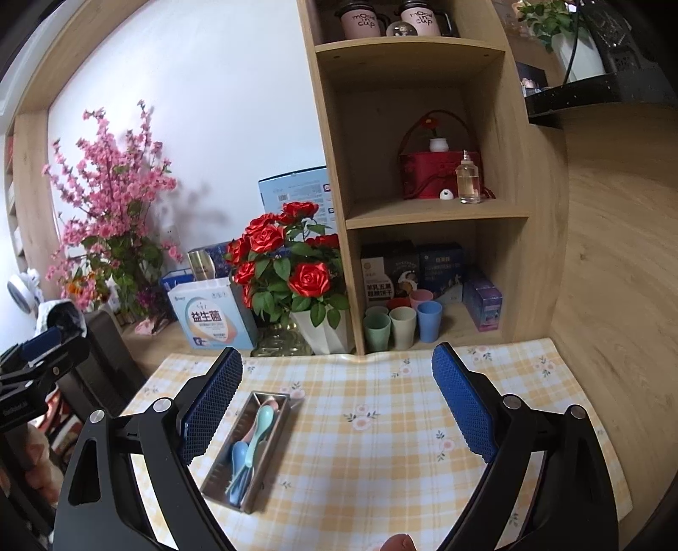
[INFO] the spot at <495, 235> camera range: 64.0 centimetres.
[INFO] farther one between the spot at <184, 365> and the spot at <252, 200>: The spot at <252, 200>.
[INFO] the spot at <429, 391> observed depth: 51.0 centimetres.
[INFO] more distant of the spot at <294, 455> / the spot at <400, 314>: The spot at <400, 314>.
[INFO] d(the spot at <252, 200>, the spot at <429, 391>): 83.4 centimetres.
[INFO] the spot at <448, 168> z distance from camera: 59.7 centimetres.
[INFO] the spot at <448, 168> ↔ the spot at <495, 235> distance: 23.6 centimetres.
